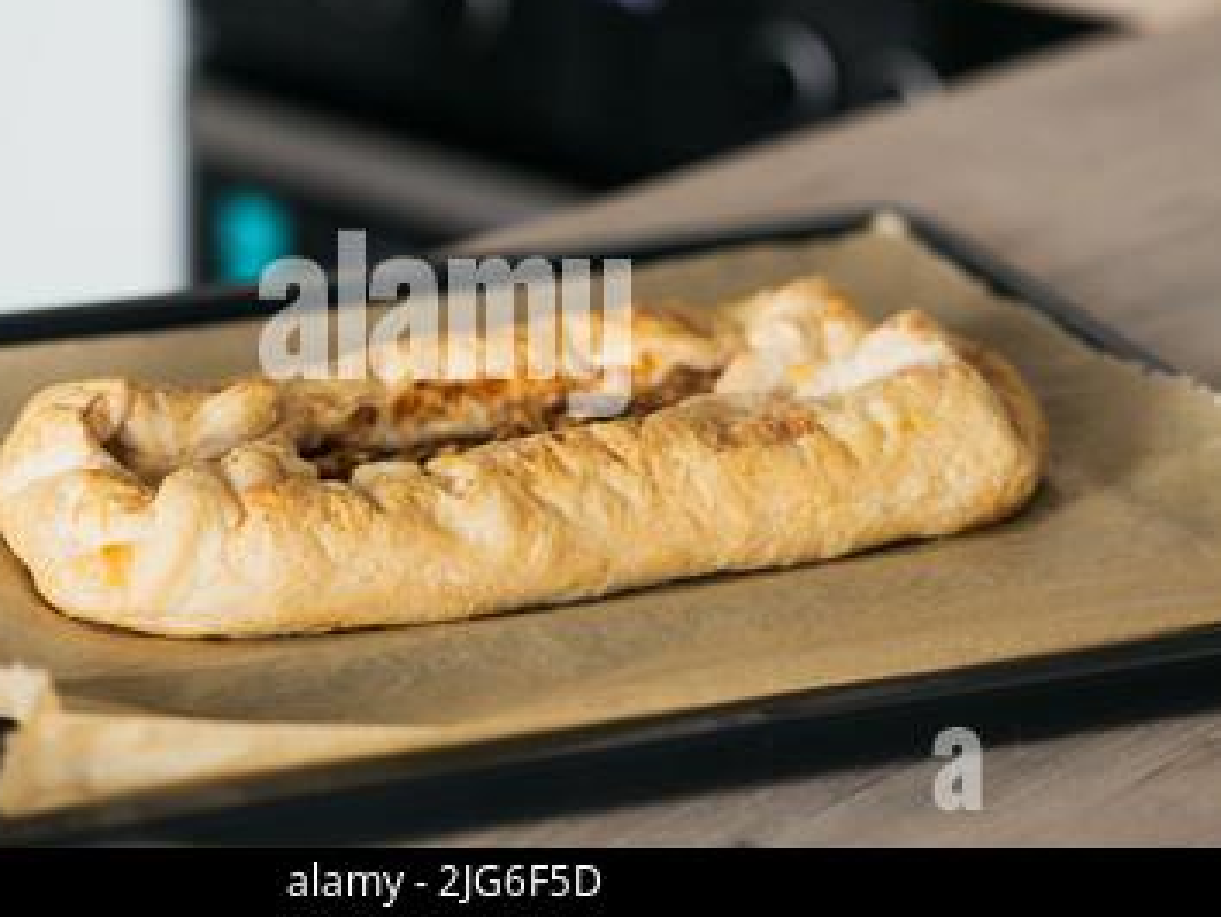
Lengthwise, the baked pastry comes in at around 26.1 cm.
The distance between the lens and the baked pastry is 108.4 cm.
